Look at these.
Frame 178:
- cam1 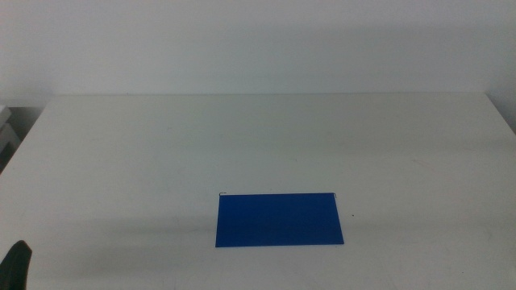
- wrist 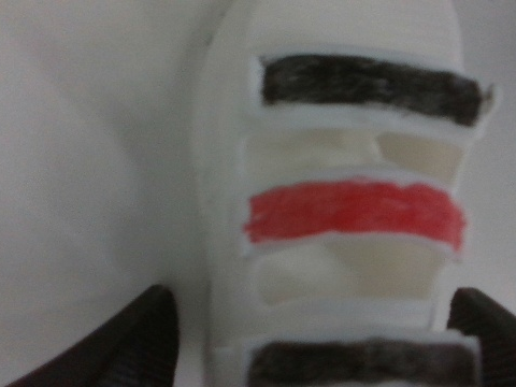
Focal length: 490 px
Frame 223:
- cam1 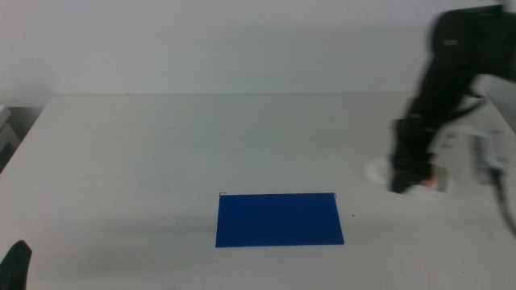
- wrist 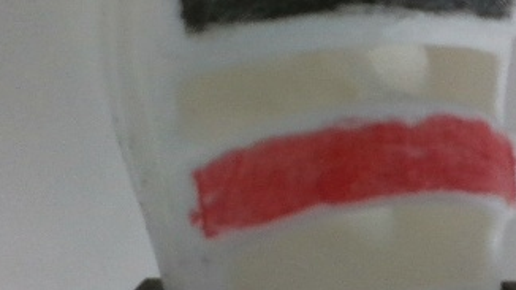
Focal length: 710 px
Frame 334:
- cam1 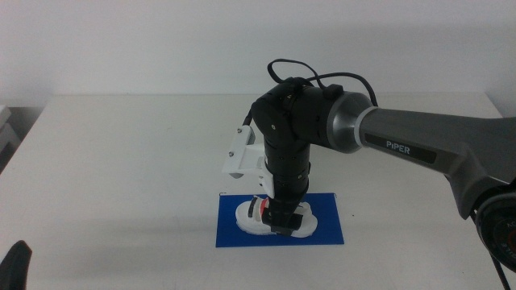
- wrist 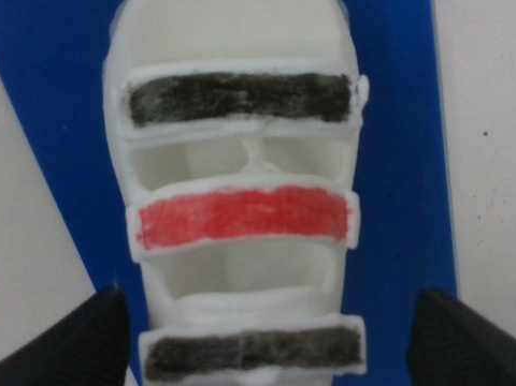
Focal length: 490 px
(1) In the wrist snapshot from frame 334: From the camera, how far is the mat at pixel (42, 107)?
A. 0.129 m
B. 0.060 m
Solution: A
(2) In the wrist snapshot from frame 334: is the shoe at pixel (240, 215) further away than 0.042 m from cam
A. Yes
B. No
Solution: A
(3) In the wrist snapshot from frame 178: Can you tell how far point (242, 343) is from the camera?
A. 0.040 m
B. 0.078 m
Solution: B
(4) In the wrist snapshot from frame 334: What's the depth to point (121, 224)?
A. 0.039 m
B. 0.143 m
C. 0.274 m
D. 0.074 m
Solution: B
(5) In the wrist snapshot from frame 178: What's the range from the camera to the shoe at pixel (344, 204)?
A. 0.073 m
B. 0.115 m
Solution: A
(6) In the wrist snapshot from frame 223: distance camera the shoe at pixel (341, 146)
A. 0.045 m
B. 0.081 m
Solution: B
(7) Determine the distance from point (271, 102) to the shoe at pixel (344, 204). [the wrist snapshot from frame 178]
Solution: 0.019 m
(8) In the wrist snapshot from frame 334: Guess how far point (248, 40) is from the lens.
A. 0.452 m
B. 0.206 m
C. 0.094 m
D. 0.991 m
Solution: C
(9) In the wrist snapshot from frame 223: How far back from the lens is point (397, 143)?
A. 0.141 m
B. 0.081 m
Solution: B
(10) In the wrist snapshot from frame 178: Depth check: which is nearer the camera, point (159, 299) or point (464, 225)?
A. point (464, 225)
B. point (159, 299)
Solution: B
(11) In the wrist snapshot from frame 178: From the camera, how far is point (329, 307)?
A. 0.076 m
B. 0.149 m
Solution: A
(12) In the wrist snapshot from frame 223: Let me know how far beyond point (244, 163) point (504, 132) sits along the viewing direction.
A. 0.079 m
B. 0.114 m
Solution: B
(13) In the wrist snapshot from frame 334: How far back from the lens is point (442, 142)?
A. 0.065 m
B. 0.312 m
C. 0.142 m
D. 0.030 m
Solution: C
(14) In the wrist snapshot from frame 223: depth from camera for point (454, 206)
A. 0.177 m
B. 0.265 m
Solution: A
